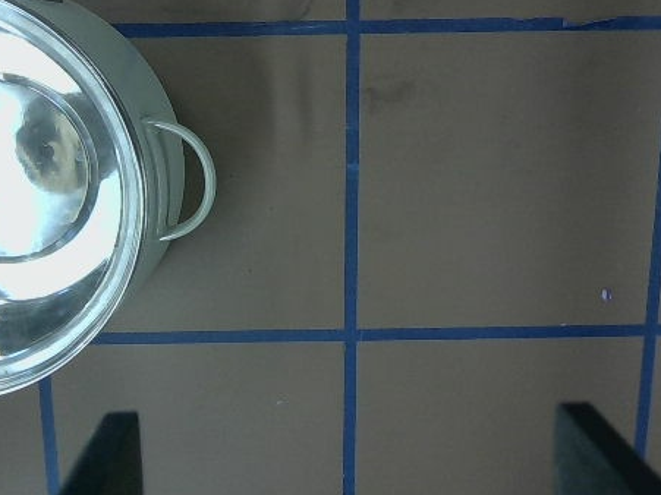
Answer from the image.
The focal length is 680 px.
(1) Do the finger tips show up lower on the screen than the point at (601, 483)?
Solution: no
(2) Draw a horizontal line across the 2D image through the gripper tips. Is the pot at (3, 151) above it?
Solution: yes
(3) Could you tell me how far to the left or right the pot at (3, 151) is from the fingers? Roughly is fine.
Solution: left: 19 cm
